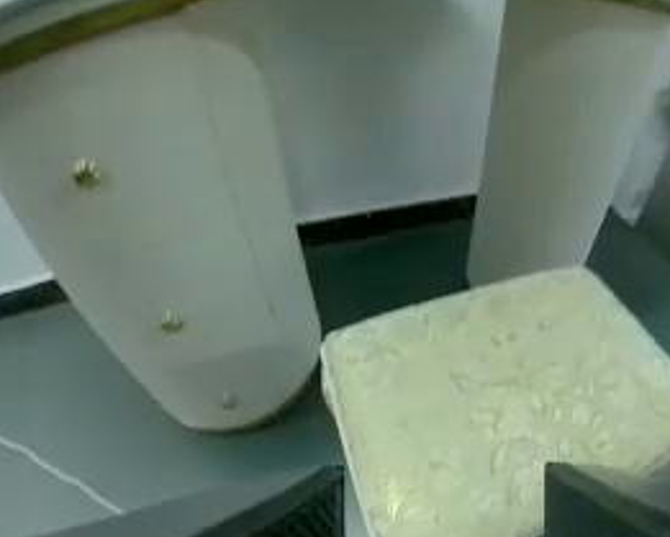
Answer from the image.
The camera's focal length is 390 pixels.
- distance from pixel (637,450) to pixel (268,468) (meters): 0.66
- pixel (155,376) distance from lens (meters): 0.63
- pixel (268,468) observed depth (meters): 0.73
- pixel (542,443) camera distance (meters): 0.29
- camera proximity pixel (553,378) vs pixel (265,165): pixel (553,378)
- more distant: pixel (637,450) or pixel (514,170): pixel (514,170)
- straight-line distance pixel (155,376) to pixel (553,378) (meters): 0.59
- straight-line distance pixel (265,165) to pixel (542,443) (meters): 0.45
